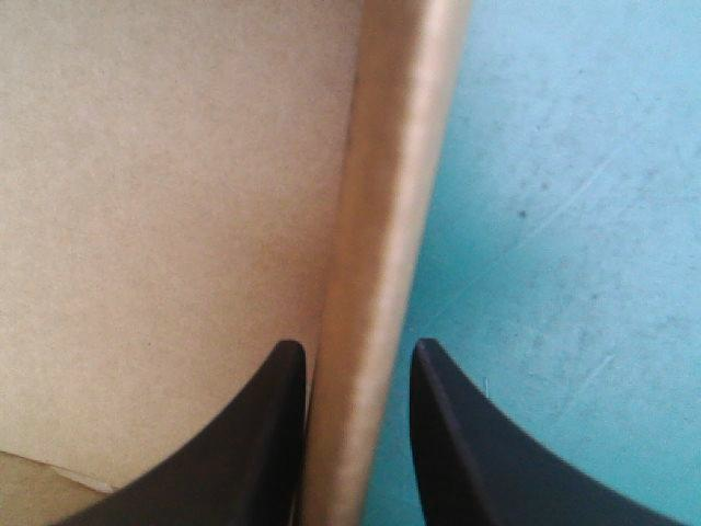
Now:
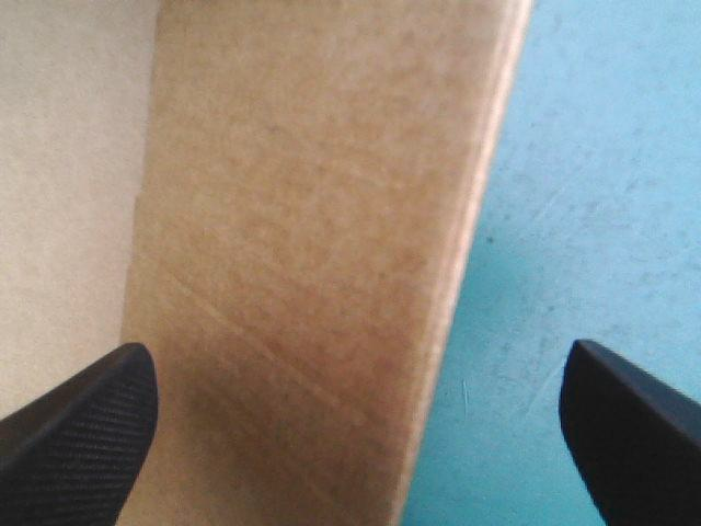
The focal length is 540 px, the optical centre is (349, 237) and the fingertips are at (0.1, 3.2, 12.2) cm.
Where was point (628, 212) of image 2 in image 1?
[696, 180]
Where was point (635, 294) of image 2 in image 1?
[699, 281]
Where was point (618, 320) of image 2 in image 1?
[676, 312]
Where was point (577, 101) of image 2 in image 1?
[638, 41]
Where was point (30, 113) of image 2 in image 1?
out of view
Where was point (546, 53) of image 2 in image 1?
out of view
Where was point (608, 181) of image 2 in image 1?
[673, 142]
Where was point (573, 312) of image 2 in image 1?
[621, 302]
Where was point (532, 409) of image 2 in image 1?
[568, 413]
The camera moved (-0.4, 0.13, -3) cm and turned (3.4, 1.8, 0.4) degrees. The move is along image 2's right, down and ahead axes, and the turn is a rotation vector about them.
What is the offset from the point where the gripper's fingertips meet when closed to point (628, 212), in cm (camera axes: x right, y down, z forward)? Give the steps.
In image 1: (696, 180)
Lens distortion: small
Corrected for the turn = (696, 180) rotated by (-3.4, -1.8, -0.4) degrees = (671, 211)
Shift in x = 671 − 628 = 43 px
Pixels from centre = 671 − 349 = 322 px
Depth = (focal length × move right − pixels from centre × move ahead) ÷ shift = (540 × (-0.4) − 322 × (-3)) ÷ 43 = (-216 − (-966)) ÷ 43 = 750 ÷ 43 = 17.4 cm
Right of the camera = (x − centre x) × depth ÷ focal length = (628 − 349) × 17.4 ÷ 540 = 9.0 cm
Down from the camera = (y − centre y) × depth ÷ focal length = (212 − 237) × 17.4 ÷ 540 = -0.8 cm
From the fingertips = (right, down, depth) − fingertips = (9.0, -0.8, 17.4) − (0.1, 3.2, 12.2) = (8.9, -4.0, 5.2) cm
Is that point where the fingertips would close? no
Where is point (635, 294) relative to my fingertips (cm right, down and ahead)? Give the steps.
In image 1: (699, 281)
Lens distortion: small
Corrected for the turn = (699, 281) rotated by (-3.4, -1.8, -0.4) degrees = (678, 310)
Shift in x = 678 − 635 = 43 px
Pixels from centre = 678 − 349 = 329 px
Depth = (focal length × move right − pixels from centre × move ahead) ÷ shift = (540 × (-0.4) − 329 × (-3)) ÷ 43 = (-216 − (-987)) ÷ 43 = 771 ÷ 43 = 17.9 cm
Right of the camera = (x − centre x) × depth ÷ focal length = (635 − 349) × 17.9 ÷ 540 = 9.5 cm
Down from the camera = (y − centre y) × depth ÷ focal length = (294 − 237) × 17.9 ÷ 540 = 1.9 cm
From the fingertips = (right, down, depth) − fingertips = (9.5, 1.9, 17.9) − (0.1, 3.2, 12.2) = (9.4, -1.3, 5.7) cm
Is that point where the fingertips would close? no
